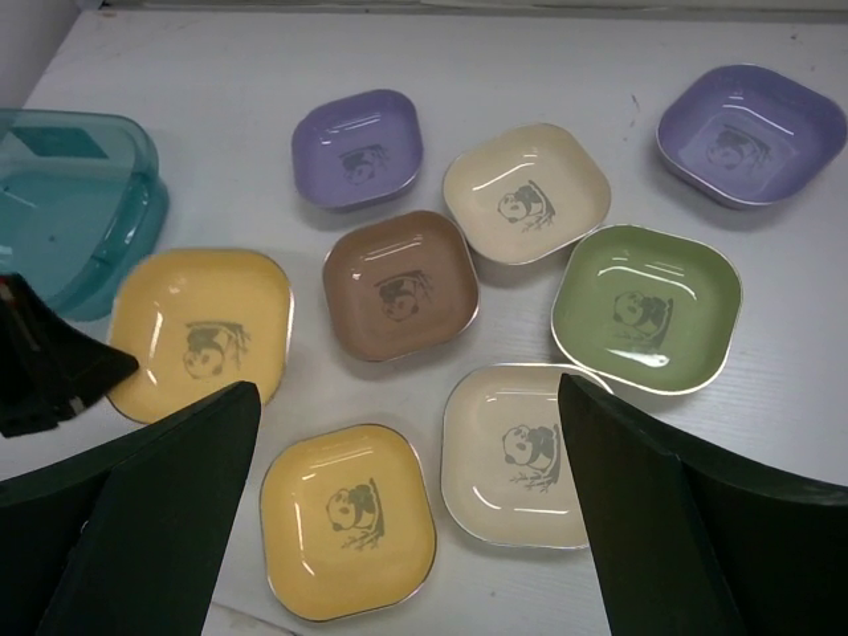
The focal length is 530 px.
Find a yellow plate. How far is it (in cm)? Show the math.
Position in the image: (349, 530)
Edge pixels: (266, 542), (426, 502)
Apparent size = √((426 − 266)² + (542 − 502)²) = 165 px
Real size ≈ 13.8 cm
Distance = focal length × real size ÷ apparent size = 530 × 13.8 ÷ 165 = 44.3 cm
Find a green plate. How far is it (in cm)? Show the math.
Position in the image: (649, 301)
Edge pixels: (563, 280), (730, 336)
Apparent size = √((730 − 563)² + (336 − 280)²) = 176 px
Real size ≈ 14.3 cm
Distance = focal length × real size ÷ apparent size = 530 × 14.3 ÷ 176 = 43.1 cm
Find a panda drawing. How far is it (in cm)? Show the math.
Position in the image: (531, 449)
Edge pixels: (531, 428), (531, 489)
Apparent size = 489 − 428 = 61 px
Real size ≈ 5.0 cm
Distance = focal length × real size ÷ apparent size = 530 × 5.0 ÷ 61 = 43.4 cm
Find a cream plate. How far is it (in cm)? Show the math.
Position in the image: (508, 482)
Edge pixels: (506, 545), (531, 364)
Apparent size = √((531 − 506)² + (545 − 364)²) = 183 px
Real size ≈ 15.0 cm
Distance = focal length × real size ÷ apparent size = 530 × 15.0 ÷ 183 = 43.4 cm
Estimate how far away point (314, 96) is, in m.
0.645
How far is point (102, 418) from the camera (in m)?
0.537
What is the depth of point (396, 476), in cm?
44.8
